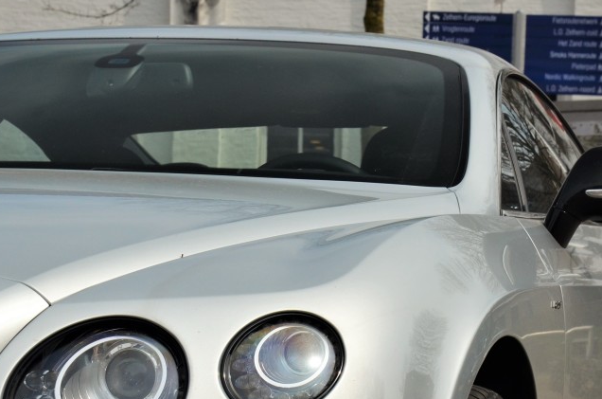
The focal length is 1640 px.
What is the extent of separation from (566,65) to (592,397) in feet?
43.2

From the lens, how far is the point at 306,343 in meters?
2.34

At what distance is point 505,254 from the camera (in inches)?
124

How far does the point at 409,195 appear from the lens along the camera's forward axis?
3291 millimetres

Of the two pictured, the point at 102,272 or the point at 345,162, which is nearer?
the point at 102,272

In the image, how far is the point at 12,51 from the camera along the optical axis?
167 inches

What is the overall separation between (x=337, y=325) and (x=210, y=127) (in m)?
1.43

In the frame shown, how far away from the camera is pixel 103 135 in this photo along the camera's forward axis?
12.2 feet

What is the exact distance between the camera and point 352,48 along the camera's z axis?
13.6ft

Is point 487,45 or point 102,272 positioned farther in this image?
point 487,45

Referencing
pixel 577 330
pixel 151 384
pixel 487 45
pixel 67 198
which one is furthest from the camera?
pixel 487 45

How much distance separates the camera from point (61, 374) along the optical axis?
2.28m

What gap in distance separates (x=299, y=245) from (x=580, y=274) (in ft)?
4.07

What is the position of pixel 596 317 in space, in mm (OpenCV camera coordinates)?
(673, 267, 3720)

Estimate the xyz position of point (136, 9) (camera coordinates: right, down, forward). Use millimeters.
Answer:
(-2788, -3230, 28128)

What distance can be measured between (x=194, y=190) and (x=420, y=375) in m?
0.81

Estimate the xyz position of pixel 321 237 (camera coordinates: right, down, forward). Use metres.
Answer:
(0.03, 0.06, 2.75)

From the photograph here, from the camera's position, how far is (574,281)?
11.9 ft

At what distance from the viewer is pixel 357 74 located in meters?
3.95

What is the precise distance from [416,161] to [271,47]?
28.8 inches

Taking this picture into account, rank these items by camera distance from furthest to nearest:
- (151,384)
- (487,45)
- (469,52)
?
(487,45)
(469,52)
(151,384)

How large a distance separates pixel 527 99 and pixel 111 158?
140 cm

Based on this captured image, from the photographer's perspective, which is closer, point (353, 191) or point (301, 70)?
point (353, 191)
